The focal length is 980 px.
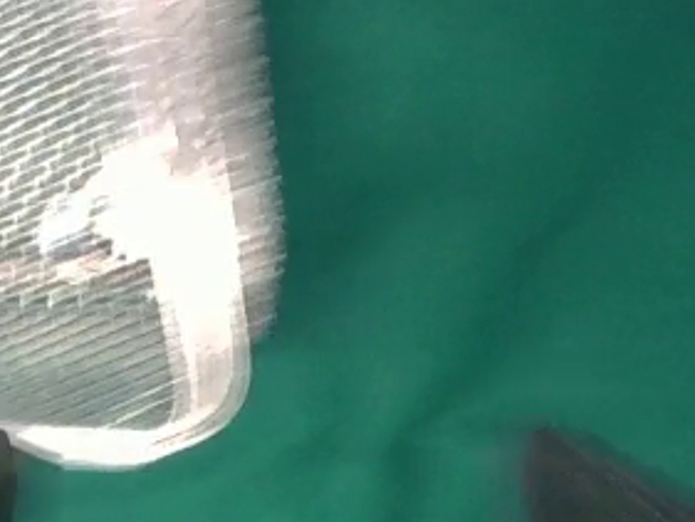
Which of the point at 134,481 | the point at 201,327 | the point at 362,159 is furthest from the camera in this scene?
the point at 134,481

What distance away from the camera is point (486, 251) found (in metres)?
0.254

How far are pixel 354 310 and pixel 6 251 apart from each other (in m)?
0.107

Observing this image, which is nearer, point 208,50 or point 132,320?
point 208,50

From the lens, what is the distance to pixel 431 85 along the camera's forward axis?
239 millimetres

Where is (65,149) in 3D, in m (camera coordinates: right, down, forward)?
(-0.078, -0.031, 0.266)

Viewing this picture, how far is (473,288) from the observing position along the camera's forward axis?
10.17 inches

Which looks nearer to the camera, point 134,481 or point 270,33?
point 270,33

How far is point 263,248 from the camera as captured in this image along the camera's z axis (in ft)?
0.822

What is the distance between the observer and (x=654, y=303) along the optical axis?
0.253 metres

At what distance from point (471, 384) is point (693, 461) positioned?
0.208ft

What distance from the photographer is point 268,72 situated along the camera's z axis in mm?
246

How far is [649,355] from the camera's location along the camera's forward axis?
0.850ft

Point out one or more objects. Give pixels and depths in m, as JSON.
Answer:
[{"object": "tray", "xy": [218, 191], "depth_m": 0.225}]

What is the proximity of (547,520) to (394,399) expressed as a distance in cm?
13.5

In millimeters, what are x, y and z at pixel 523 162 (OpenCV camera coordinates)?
(42, -24, 243)

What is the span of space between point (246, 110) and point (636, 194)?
0.096 metres

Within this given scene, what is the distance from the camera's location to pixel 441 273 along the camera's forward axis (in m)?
0.258
